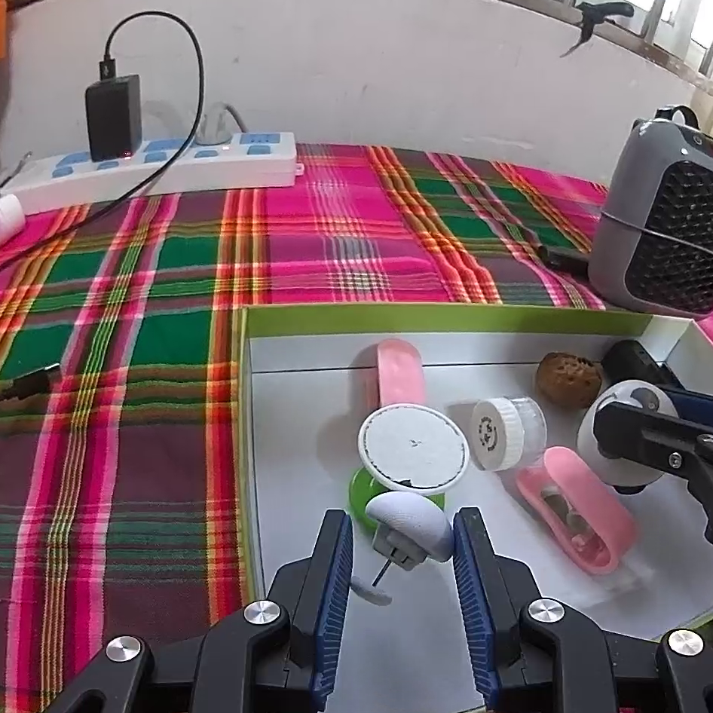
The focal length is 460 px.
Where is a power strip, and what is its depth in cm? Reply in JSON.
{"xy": [225, 171], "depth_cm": 29.8}
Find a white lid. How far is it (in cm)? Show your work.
Position in the image: (503, 432)
Edge pixels: (496, 398), (496, 470)
Apparent size = 470 - 398 = 72 px
Actual size ≈ 2.6 cm
Depth = focal length × actual size / apparent size = 460 × 2.6 / 72 = 16.6 cm
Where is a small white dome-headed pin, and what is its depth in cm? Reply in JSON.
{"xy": [413, 522], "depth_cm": 11.0}
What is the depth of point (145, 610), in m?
0.117
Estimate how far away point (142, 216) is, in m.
0.268
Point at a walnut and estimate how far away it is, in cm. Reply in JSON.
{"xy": [567, 379], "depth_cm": 19.1}
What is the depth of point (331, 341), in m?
0.184
